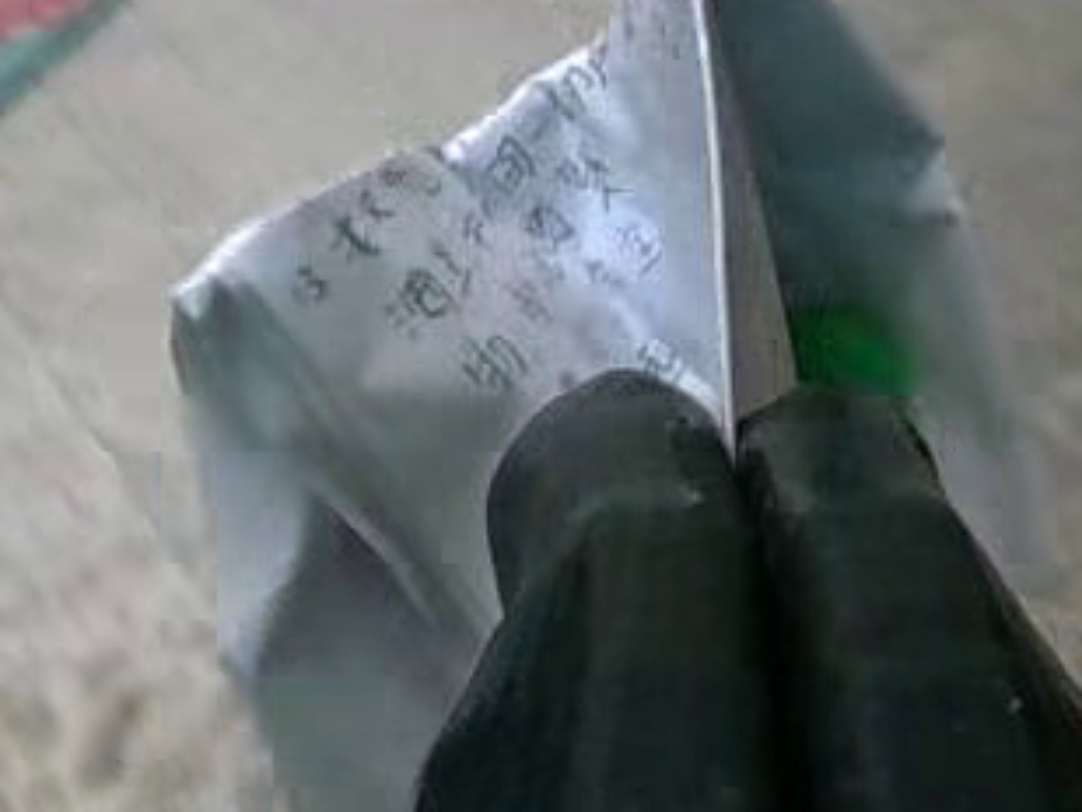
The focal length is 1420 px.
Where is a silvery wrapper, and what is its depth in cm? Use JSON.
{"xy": [372, 341], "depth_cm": 11.6}
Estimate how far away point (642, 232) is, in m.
0.122
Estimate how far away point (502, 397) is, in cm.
11.9
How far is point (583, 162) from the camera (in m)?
0.128
